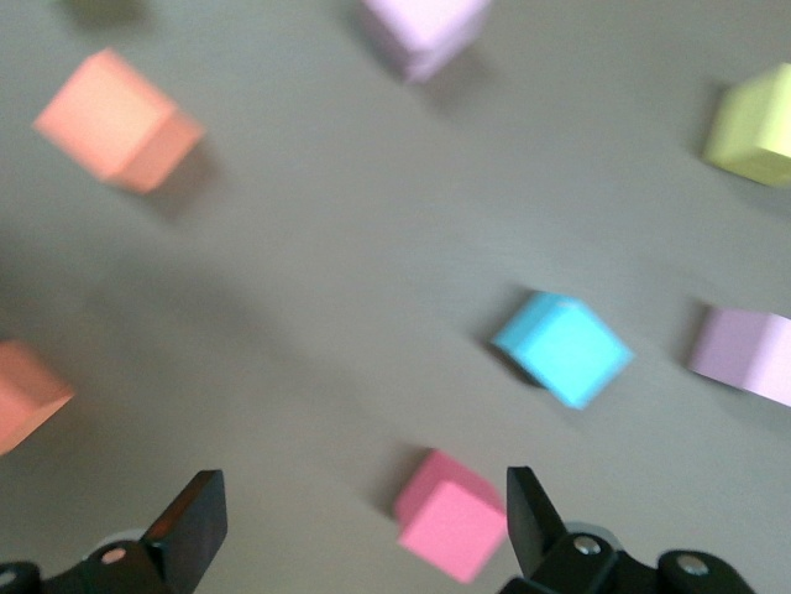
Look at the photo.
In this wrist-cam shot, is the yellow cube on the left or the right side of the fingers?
Right
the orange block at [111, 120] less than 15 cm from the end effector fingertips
No
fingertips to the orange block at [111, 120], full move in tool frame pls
Left 17.8 cm, up 15.9 cm, forward 17.2 cm
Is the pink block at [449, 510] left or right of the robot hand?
Right
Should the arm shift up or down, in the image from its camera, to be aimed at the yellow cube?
Up
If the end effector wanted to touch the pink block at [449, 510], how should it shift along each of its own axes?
Right 4.9 cm, down 11.4 cm, forward 16.9 cm
